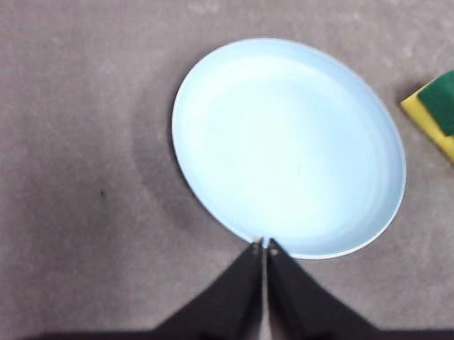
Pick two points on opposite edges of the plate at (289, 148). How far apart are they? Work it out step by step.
Physical size ≈ 20.2 cm
Edges: (173, 108), (404, 186)
Size in pixels = √((404 - 173)² + (186 - 108)²) = 244 px
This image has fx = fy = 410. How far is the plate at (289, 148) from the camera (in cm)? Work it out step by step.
Distance = focal length · physical size / size in pixels = 410 · 20.2 / 244 = 33.9 cm
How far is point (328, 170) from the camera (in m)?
0.35
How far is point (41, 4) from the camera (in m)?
0.34
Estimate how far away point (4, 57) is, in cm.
30.6
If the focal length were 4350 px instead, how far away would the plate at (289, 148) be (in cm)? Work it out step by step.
Distance = focal length · physical size / size in pixels = 4350 · 20.2 / 244 = 360.1 cm
